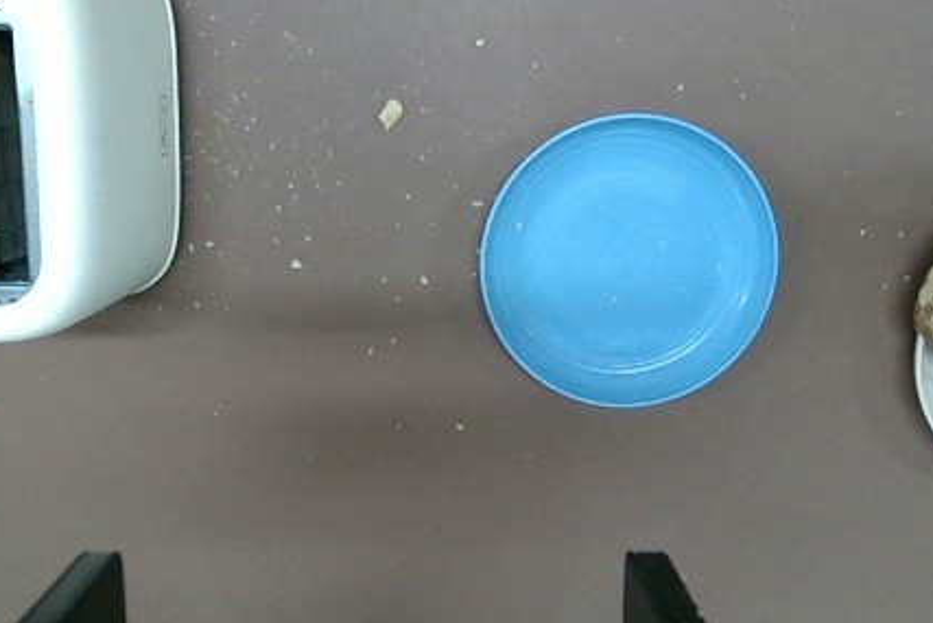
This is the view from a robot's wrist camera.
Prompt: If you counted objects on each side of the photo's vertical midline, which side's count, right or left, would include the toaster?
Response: Left.

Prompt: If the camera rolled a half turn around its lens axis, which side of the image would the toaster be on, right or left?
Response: Right.

